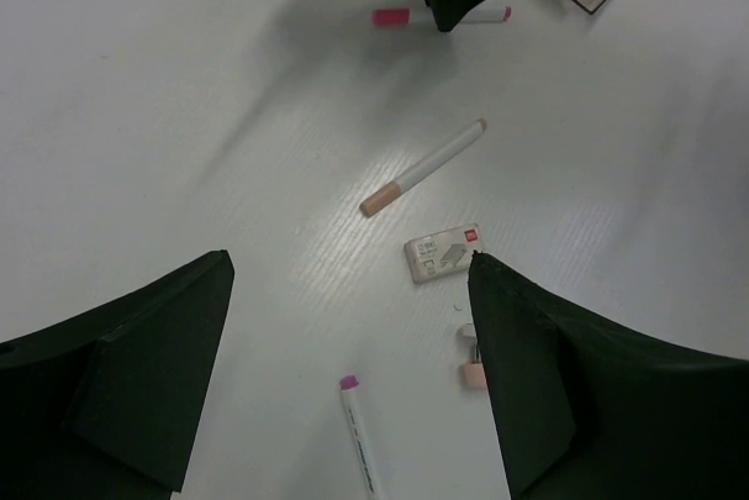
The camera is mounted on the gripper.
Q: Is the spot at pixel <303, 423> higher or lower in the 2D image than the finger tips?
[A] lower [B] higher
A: [A]
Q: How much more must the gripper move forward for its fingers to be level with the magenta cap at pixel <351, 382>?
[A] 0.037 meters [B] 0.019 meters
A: [A]
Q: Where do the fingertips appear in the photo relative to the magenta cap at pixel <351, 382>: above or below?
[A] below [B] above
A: [B]
